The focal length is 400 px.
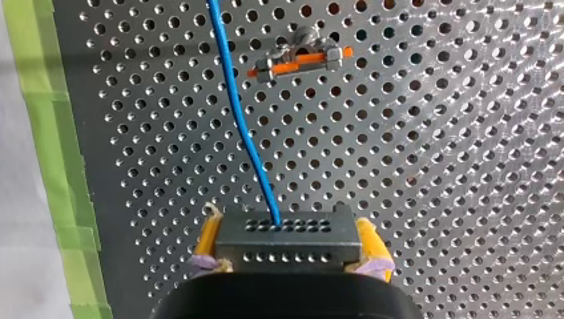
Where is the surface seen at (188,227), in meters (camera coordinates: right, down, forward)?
(-0.089, 0.054, 0.375)

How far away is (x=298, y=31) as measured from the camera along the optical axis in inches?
11.91

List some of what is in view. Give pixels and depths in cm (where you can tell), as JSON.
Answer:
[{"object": "blue cable", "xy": [238, 113]}, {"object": "orange insert", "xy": [299, 60], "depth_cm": 15.2}, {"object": "dark connector block", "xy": [286, 243]}]

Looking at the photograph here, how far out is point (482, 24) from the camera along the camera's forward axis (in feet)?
0.954

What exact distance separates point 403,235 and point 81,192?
294mm

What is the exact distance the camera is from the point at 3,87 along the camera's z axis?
1.113 feet

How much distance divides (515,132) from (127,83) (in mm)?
312

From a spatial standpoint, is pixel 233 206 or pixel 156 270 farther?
pixel 156 270

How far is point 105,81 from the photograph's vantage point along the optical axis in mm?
328

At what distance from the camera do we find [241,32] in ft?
1.014

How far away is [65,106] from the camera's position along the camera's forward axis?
339 mm

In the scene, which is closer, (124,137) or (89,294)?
(124,137)

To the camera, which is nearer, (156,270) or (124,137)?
(124,137)

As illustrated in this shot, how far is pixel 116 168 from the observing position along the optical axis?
35.6cm

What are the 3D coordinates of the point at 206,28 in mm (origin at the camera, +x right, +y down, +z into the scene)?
(-59, -109, 307)

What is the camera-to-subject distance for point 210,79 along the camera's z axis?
321mm

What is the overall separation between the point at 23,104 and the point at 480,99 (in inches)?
14.79

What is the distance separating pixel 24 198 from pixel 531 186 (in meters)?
0.450
